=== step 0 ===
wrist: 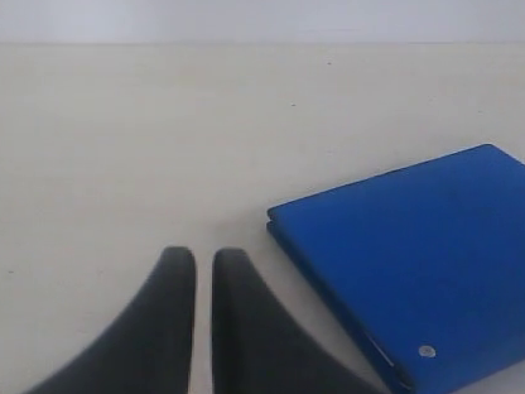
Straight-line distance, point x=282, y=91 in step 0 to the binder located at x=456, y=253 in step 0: 0.261m.
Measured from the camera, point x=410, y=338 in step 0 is 0.325m away.
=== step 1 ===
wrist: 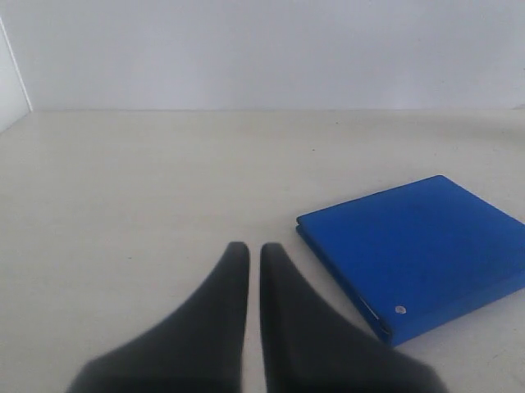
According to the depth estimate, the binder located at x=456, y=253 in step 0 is 0.378m from the camera.
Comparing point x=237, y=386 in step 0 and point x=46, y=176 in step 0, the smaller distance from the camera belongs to point x=237, y=386 in step 0.
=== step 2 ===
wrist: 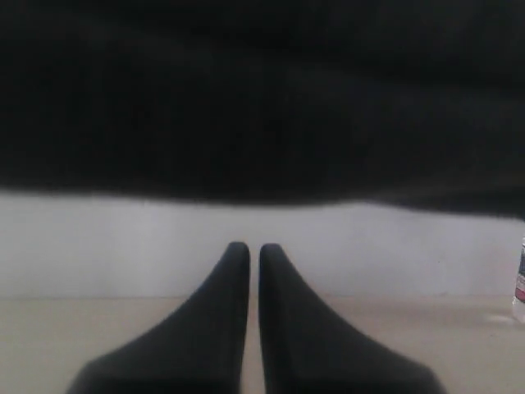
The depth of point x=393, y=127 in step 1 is 0.615m.
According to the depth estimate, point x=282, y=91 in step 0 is 0.583m from the camera.
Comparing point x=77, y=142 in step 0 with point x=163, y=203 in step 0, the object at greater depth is point x=77, y=142 in step 0.
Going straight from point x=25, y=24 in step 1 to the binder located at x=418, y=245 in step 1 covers 0.644m.
